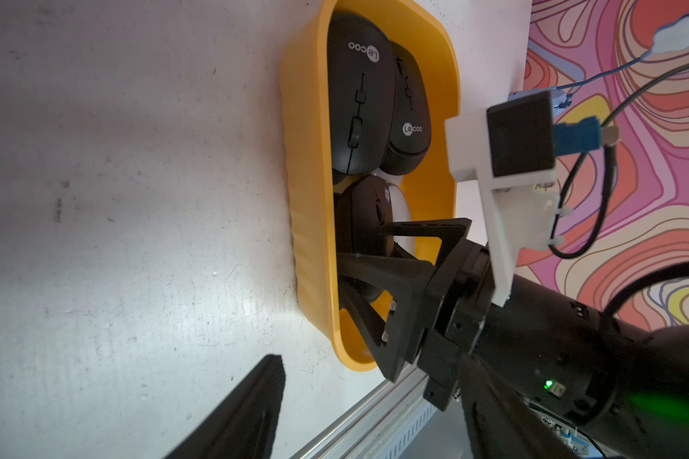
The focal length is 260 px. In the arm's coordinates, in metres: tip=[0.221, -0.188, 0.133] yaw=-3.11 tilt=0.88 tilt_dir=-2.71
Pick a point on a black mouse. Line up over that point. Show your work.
Black mouse: pixel (362, 67)
Where the gripper would land: (235, 283)
Offset right in the image ≈ 0.058 m
Offset up in the image ≈ 0.126 m
Image right, in the arm's axes = (cos(yaw), sin(yaw)) = (cos(-3.11), sin(-3.11)) = (-1.000, -0.032)
Image up, in the arm's axes = (-sin(yaw), cos(yaw)) = (0.032, -1.000)
Move = offset right * image right + offset up * image up = 0.058 * (-1.000, -0.032) + 0.126 * (0.032, -1.000) = (-0.054, -0.128) m
New position = tip + move = (0.221, -0.188) + (-0.054, -0.128) = (0.167, -0.316) m
Length of the move = sqrt((-0.054)^2 + (-0.128)^2) = 0.139 m
Lined up before moving (within 0.02 m)? 0.139 >= 0.02, so no
